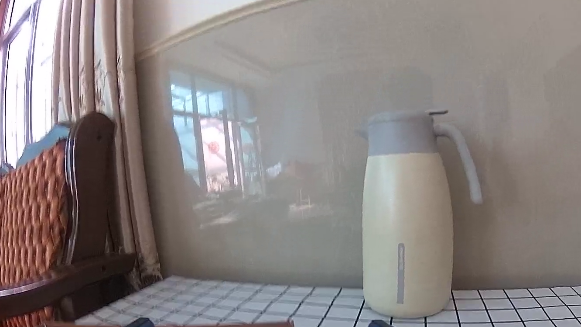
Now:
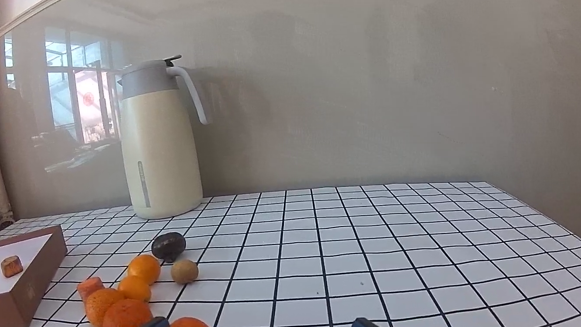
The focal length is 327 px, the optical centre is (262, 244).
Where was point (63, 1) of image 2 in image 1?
[248, 20]
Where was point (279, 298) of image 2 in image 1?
out of view
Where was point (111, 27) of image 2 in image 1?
[321, 59]
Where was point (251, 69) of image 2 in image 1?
[500, 139]
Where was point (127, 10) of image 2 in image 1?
[342, 41]
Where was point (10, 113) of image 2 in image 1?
[169, 145]
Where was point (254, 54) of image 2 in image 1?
[501, 122]
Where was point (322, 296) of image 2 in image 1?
out of view
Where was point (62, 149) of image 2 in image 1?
[246, 202]
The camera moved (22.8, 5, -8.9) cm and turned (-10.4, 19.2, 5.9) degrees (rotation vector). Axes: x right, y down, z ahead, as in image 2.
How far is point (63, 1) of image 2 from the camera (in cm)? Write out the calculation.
Match in image 1: (248, 20)
Lens distortion: too large to triangulate
Depth by eye ≈ 48.8 cm
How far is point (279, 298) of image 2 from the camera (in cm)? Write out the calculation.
Match in image 1: out of view, so can't triangulate
Depth by eye ≈ 28.4 cm
